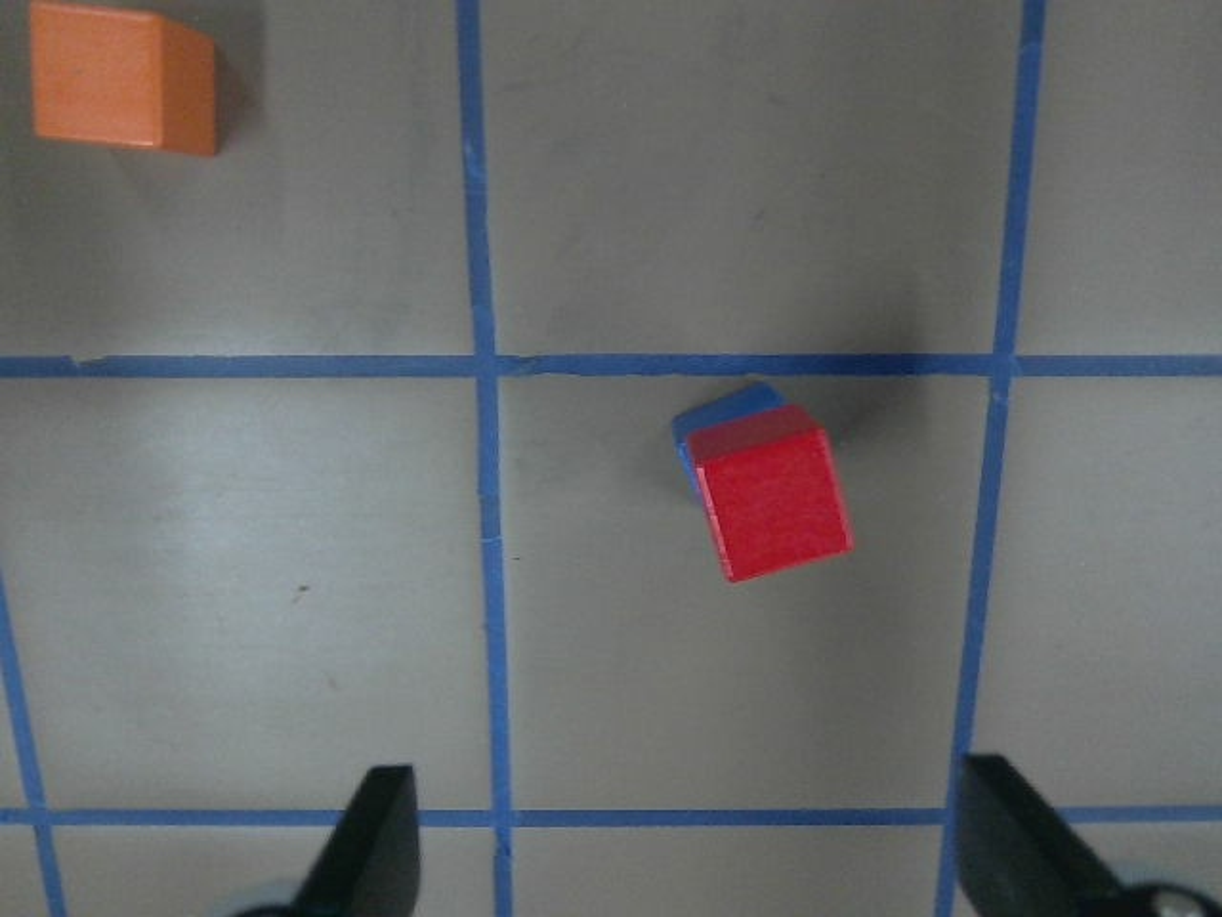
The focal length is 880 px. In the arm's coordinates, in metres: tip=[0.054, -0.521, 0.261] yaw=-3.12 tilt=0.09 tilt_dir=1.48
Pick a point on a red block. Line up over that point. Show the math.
Red block: at (770, 488)
Where the gripper would land: (647, 477)
Offset right in the image: about 0.043 m
Offset up in the image: about 0.016 m
Image right, in the arm's axes = (cos(yaw), sin(yaw)) = (cos(-3.12), sin(-3.12)) = (-1.000, -0.022)
Image up, in the arm's axes = (-sin(yaw), cos(yaw)) = (0.022, -1.000)
Move = offset right * image right + offset up * image up = 0.043 * (-1.000, -0.022) + 0.016 * (0.022, -1.000) = (-0.043, -0.017) m
Goal = tip + move = (0.054, -0.521) + (-0.043, -0.017) = (0.011, -0.538) m
Distance to move = sqrt((-0.043)^2 + (-0.017)^2) = 0.046 m
Already lined up (within 0.02 m)? 0.046 >= 0.02, so no
